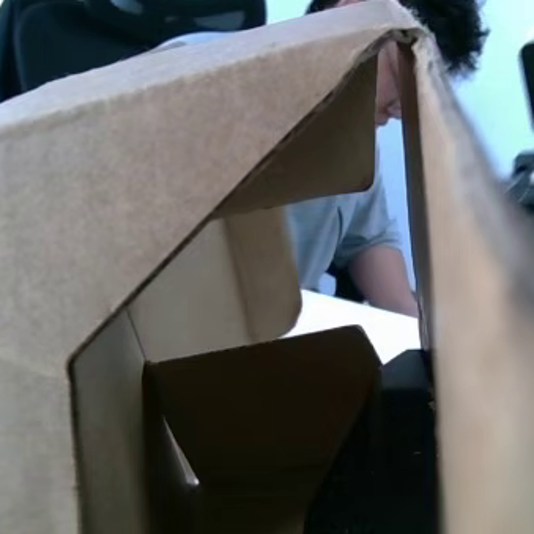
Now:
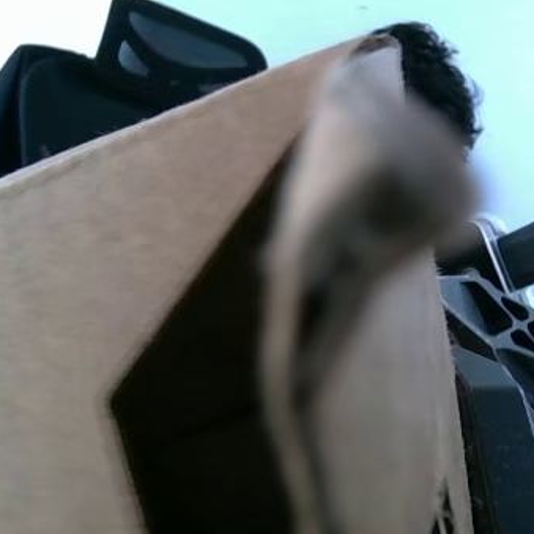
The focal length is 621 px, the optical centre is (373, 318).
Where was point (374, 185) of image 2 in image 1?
moved
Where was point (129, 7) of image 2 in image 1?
out of view
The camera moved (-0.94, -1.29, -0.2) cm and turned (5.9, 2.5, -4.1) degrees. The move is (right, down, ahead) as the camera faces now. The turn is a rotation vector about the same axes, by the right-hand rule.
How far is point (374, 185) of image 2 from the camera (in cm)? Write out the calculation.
In image 1: it moved, so can't triangulate
Depth by eye ~ 5.4 cm
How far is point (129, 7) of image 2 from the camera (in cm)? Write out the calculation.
In image 1: out of view, so can't triangulate
Depth by eye ~ 91.8 cm
